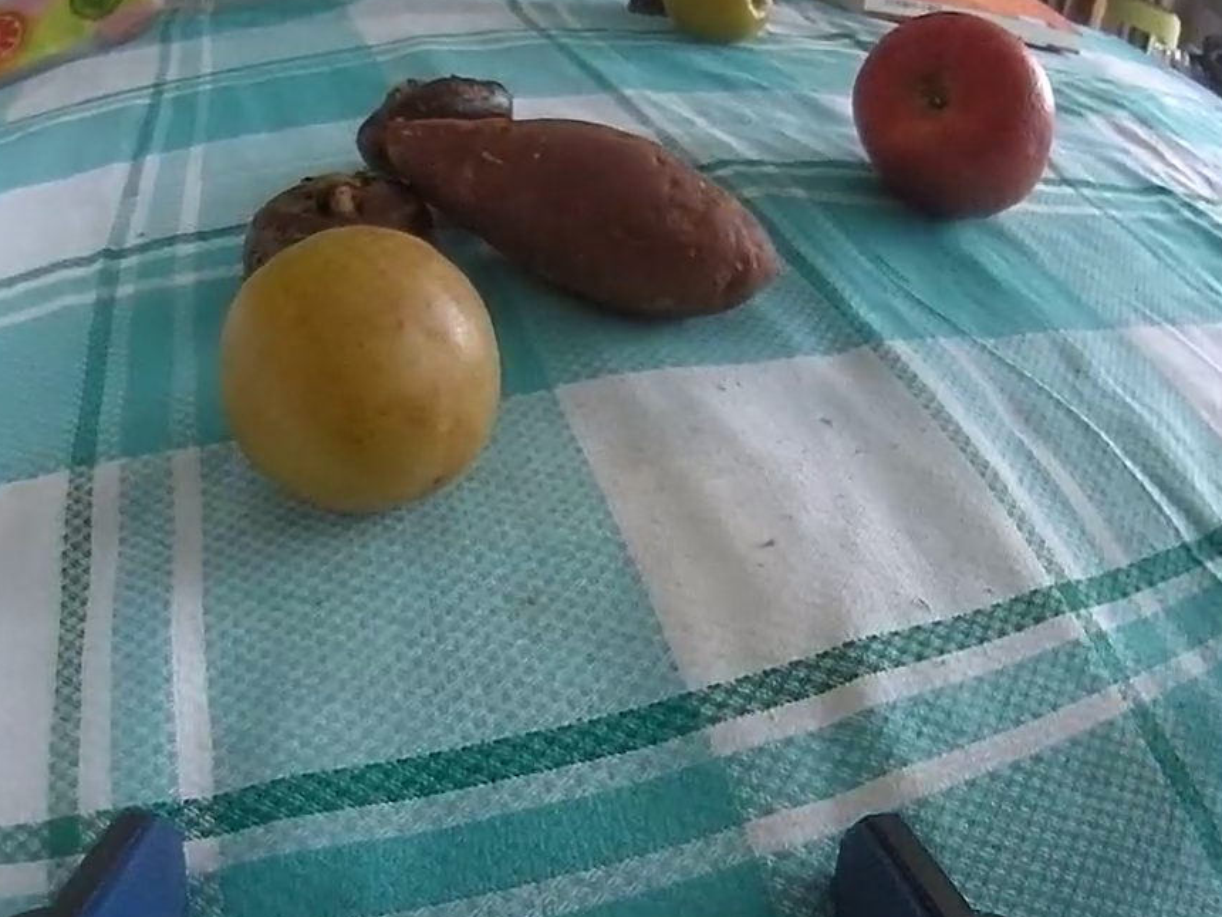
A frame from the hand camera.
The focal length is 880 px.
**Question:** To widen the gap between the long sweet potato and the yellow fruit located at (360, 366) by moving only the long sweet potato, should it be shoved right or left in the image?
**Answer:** right

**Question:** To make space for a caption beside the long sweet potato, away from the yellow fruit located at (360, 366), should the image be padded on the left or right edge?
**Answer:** right

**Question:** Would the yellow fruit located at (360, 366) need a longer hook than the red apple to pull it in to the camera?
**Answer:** no

